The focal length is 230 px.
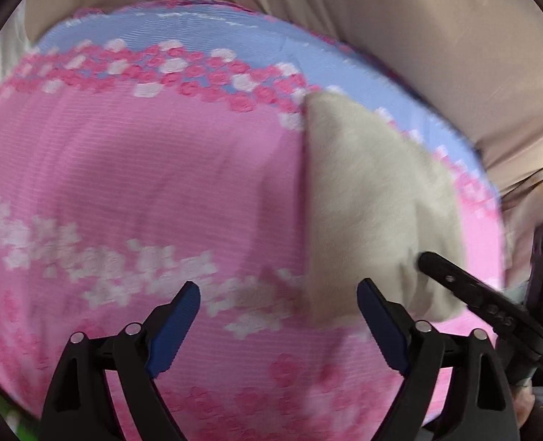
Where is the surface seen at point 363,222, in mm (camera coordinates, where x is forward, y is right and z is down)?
(207, 89, 2)

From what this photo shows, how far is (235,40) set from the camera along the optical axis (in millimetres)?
292

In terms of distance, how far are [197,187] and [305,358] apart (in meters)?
0.212

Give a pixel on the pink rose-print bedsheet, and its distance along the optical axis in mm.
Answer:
(132, 187), 188 mm

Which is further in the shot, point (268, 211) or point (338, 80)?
point (338, 80)

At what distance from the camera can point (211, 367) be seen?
0.172m

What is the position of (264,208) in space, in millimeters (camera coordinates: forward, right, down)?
(239, -8, -13)

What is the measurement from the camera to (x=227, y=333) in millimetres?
188

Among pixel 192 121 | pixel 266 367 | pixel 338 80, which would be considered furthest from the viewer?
pixel 338 80

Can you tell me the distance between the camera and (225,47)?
0.932 feet

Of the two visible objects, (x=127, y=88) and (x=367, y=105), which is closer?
(x=127, y=88)

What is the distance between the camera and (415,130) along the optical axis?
1.252ft

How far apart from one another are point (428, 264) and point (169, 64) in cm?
41.7

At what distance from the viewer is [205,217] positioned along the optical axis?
211 mm

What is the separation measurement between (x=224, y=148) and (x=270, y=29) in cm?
32.0

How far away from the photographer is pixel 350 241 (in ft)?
0.659

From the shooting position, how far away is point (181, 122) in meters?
0.228

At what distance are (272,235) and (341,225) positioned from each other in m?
0.071
